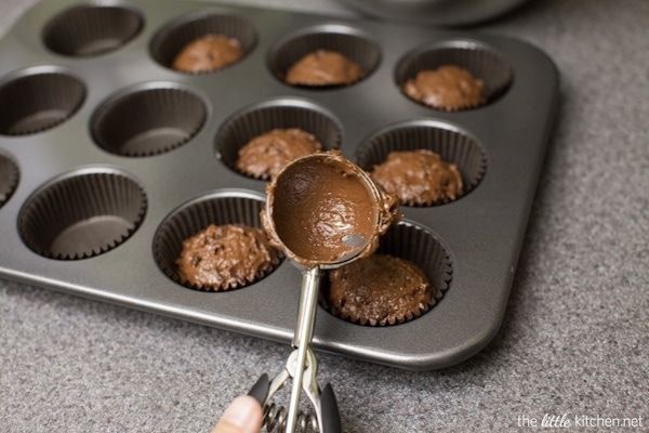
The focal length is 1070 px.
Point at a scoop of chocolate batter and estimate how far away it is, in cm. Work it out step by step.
Position in the image: (326, 210)
Opposite edges: (266, 207), (394, 214)
Apparent span = √((394 - 266)² + (214 - 207)²) = 128 px
Actual span ≈ 5.7 cm
Depth = focal length × actual span / apparent span = 1070 × 5.7 / 128 = 47.6 cm
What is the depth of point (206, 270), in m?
0.523
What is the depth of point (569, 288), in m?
0.512
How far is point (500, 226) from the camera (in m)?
0.515
